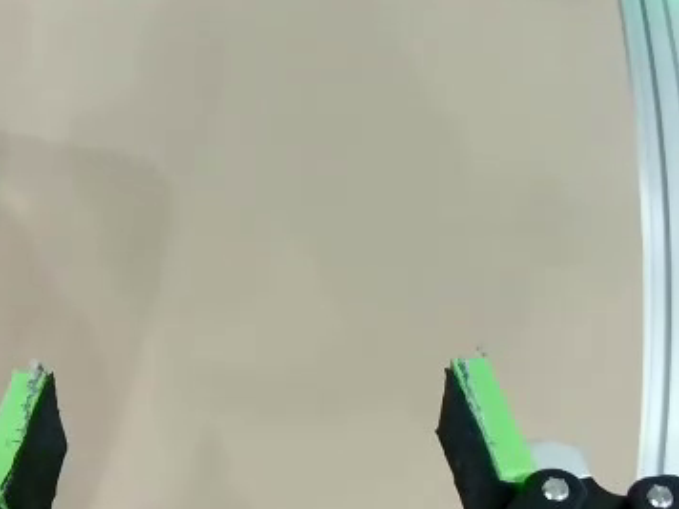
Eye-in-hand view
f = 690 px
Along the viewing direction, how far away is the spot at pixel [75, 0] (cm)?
~44.1 cm.
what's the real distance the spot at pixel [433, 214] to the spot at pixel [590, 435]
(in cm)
~14.7 cm.
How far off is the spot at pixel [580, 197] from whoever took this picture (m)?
~0.393 m.
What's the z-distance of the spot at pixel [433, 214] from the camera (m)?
~0.383 m.
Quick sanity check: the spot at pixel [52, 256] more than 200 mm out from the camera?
Yes.
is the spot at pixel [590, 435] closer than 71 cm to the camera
Yes.
